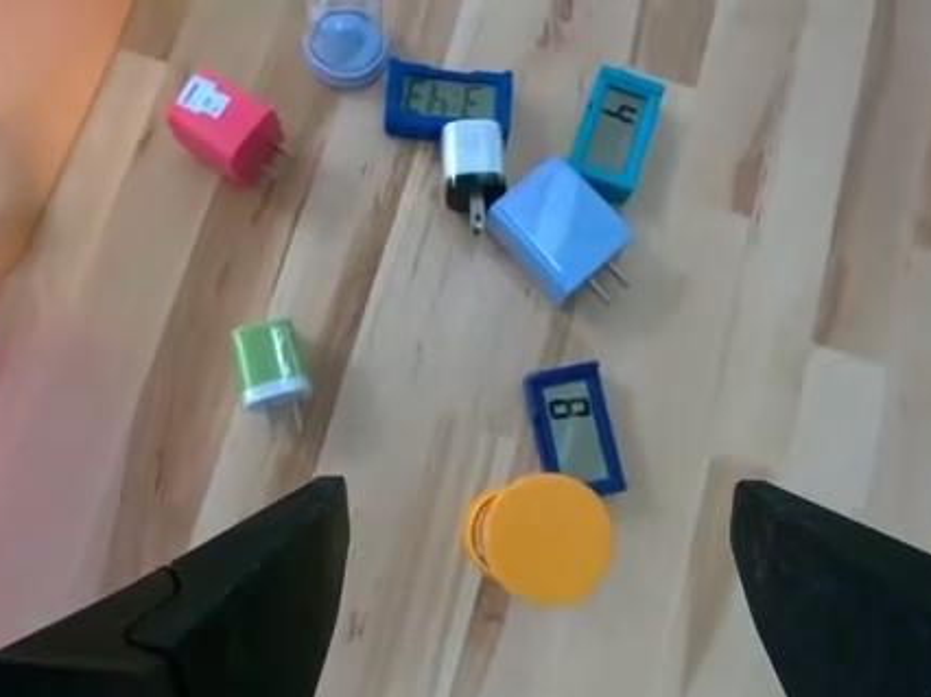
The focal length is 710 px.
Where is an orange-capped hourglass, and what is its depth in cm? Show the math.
Position in the image: (540, 538)
Edges: (537, 473), (537, 604)
Apparent size = 604 − 473 = 131 px
True size ≈ 4.3 cm
Distance = focal length × true size / apparent size = 710 × 4.3 / 131 = 23.3 cm
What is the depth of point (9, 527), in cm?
31.4
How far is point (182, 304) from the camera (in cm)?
33.6
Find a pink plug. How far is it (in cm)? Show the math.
Position in the image: (224, 127)
Edges: (202, 162), (248, 93)
Apparent size = √((248 − 202)² + (162 − 93)²) = 83 px
True size ≈ 3.9 cm
Distance = focal length × true size / apparent size = 710 × 3.9 / 83 = 33.4 cm
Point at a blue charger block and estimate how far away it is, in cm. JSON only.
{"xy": [558, 226], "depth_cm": 33.0}
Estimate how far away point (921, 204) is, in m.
0.376
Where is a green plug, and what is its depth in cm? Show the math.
Position in the image: (269, 361)
Edges: (243, 382), (308, 370)
Apparent size = √((308 − 243)² + (382 − 370)²) = 66 px
True size ≈ 2.8 cm
Distance = focal length × true size / apparent size = 710 × 2.8 / 66 = 30.1 cm
